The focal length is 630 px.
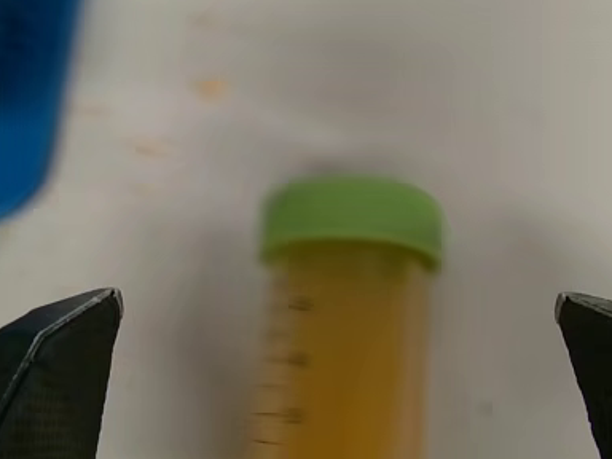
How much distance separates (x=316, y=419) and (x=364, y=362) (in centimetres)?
1.3

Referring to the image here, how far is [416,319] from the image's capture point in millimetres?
117

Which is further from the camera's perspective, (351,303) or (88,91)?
(88,91)

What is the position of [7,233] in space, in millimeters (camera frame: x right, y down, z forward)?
(-70, 1, 145)

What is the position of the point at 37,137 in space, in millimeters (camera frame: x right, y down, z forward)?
(-64, -22, 149)

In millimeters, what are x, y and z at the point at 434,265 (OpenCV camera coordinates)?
(24, 7, 120)

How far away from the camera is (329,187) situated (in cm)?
11.7

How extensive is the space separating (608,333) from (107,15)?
138 mm

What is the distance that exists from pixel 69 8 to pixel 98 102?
0.97 inches

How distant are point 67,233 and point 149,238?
2.0 centimetres

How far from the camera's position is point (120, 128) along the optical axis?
152 millimetres

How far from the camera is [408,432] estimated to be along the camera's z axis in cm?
10.9

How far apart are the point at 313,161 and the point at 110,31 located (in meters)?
0.06

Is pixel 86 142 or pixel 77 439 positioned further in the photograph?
pixel 86 142

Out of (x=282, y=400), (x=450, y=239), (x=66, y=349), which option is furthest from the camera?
(x=450, y=239)

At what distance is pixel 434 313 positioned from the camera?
127 mm

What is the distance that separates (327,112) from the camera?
5.90 inches

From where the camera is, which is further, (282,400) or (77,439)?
(282,400)

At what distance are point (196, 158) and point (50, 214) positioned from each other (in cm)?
3.7

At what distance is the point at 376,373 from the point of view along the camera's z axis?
0.11 meters

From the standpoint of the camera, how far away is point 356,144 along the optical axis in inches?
5.75

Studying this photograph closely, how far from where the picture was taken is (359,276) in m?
0.11

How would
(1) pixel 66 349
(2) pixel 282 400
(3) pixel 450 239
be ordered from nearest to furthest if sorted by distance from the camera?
(1) pixel 66 349
(2) pixel 282 400
(3) pixel 450 239
